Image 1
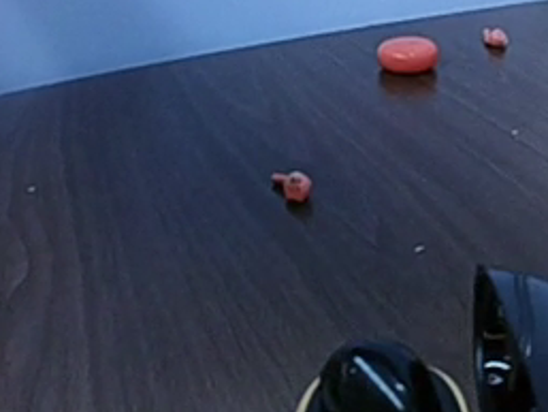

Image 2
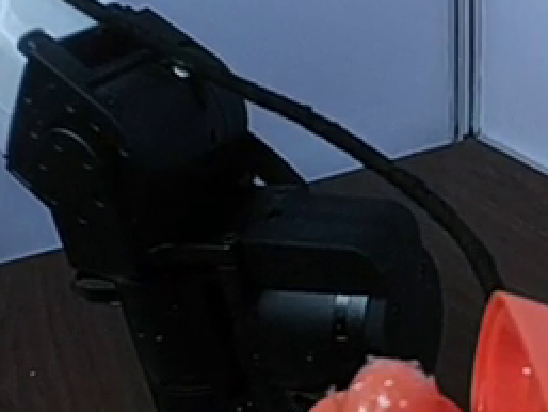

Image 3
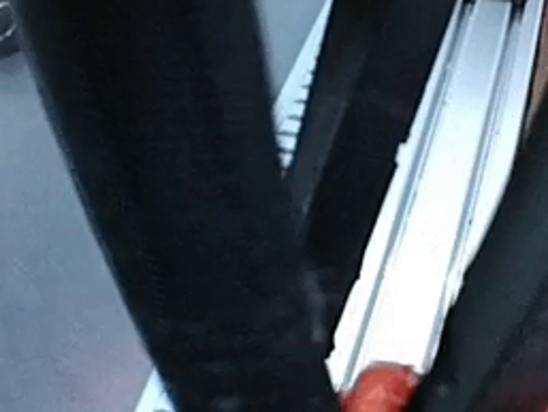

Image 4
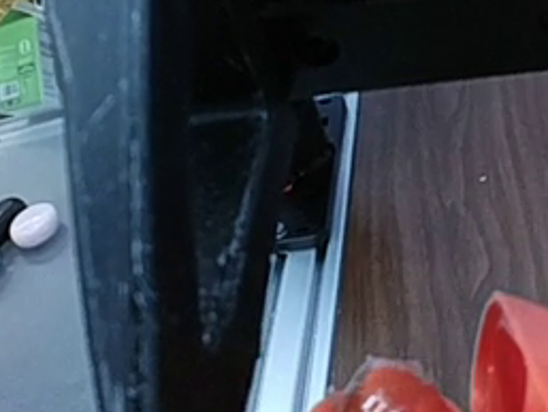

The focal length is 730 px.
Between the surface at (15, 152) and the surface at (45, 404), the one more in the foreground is the surface at (45, 404).
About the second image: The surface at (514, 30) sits 0.85 metres from the camera.
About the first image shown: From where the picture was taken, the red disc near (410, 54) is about 0.56 metres away.
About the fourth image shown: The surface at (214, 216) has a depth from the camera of 0.08 metres.
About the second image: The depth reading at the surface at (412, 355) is 0.24 metres.
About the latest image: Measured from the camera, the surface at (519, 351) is 0.07 metres away.
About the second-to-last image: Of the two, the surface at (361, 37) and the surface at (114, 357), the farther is the surface at (114, 357).
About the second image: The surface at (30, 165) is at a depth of 0.26 metres.
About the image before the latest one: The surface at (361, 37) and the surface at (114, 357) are 0.26 metres apart.
